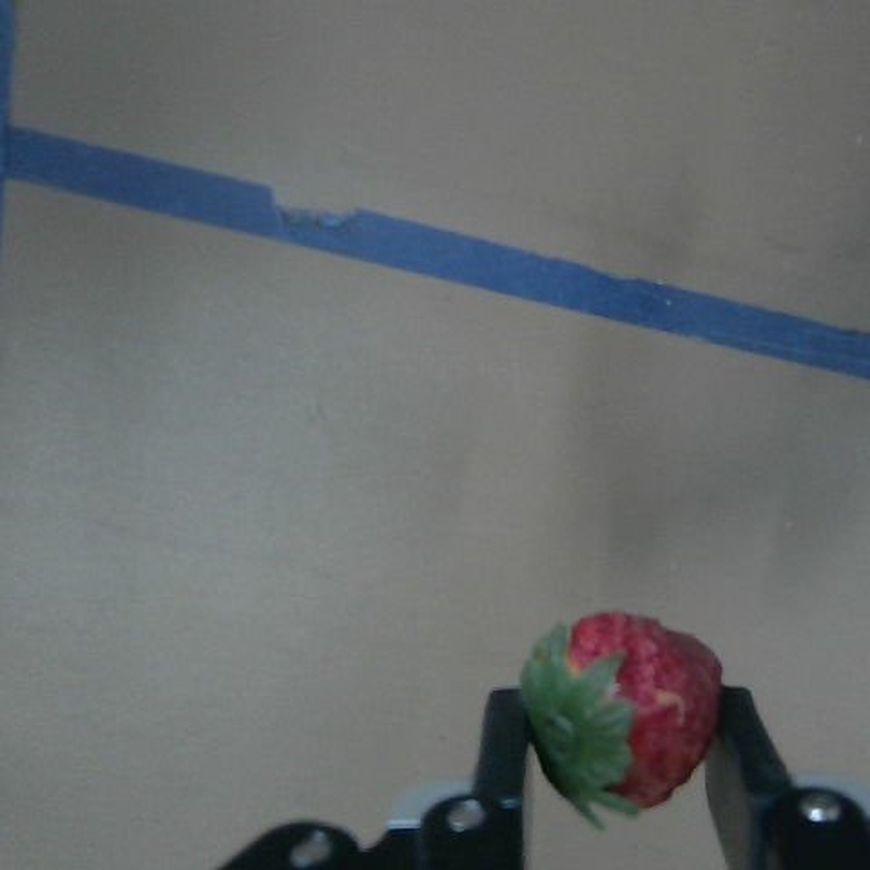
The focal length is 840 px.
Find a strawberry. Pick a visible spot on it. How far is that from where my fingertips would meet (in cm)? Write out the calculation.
Where the fingertips would meet: pixel (617, 741), depth ~ 16.0 cm
Strawberry: pixel (620, 689), depth ~ 12.8 cm
Forward = object depth - fingertip depth = 12.8 - 16.0 = -3.2 cm
Right of the fingertips ~ -0.2 cm
Down from the fingertips ~ -2.0 cm
Total distance = sqrt(forward**2 + right**2 + down**2) = sqrt((-3.2)**2 + (-0.2)**2 + (-2.0)**2) = 3.8 cm
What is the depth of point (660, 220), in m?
0.17
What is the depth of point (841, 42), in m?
0.17
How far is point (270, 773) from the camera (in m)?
0.21
